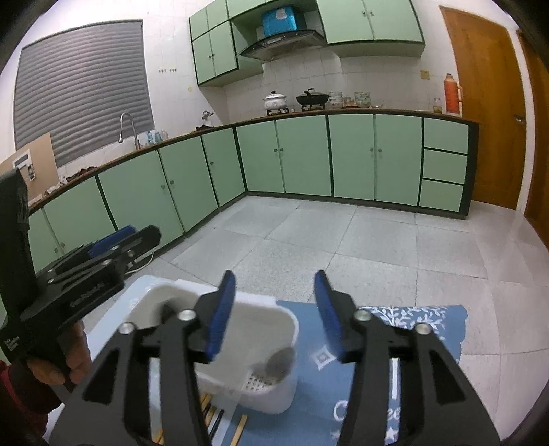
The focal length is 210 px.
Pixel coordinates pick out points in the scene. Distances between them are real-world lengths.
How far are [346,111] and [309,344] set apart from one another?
1.54m

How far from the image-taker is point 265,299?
16.2cm

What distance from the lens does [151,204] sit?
1.30 meters

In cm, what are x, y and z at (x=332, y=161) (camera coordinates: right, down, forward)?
(45.4, -50.0, 158.8)

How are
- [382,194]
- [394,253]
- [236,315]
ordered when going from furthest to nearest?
[382,194] > [394,253] > [236,315]

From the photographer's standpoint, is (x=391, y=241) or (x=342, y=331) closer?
(x=342, y=331)

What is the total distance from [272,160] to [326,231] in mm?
873

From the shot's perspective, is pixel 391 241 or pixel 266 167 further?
pixel 266 167

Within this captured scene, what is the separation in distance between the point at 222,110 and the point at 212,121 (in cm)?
27.7

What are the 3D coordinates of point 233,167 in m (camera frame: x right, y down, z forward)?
(-0.412, -0.558, 1.992)

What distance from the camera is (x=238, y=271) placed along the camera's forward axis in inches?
45.66

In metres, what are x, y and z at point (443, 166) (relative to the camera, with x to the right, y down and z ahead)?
(1.205, -0.416, 1.103)

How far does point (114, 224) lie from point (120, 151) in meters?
0.79

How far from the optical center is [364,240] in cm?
122.6

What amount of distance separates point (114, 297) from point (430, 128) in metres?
2.41

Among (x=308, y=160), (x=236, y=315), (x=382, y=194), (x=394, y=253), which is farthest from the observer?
(x=308, y=160)

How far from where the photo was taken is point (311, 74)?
1717 mm

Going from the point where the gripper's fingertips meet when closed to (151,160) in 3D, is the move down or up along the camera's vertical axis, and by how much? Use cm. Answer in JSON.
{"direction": "up", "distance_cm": 47.7}

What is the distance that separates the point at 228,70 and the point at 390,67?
158.4 centimetres

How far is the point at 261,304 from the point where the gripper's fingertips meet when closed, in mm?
38

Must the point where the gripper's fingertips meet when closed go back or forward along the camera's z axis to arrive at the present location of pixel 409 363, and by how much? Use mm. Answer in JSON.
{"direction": "back", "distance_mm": 74}

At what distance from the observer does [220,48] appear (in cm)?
156.2

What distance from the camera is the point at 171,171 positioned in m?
1.39

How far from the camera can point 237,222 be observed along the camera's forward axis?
1710 mm

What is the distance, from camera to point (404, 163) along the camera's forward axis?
4.189 ft

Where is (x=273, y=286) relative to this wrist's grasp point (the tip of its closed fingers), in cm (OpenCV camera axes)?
(-1.2, 27.6, 89.6)

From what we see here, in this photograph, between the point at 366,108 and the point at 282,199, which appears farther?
the point at 282,199
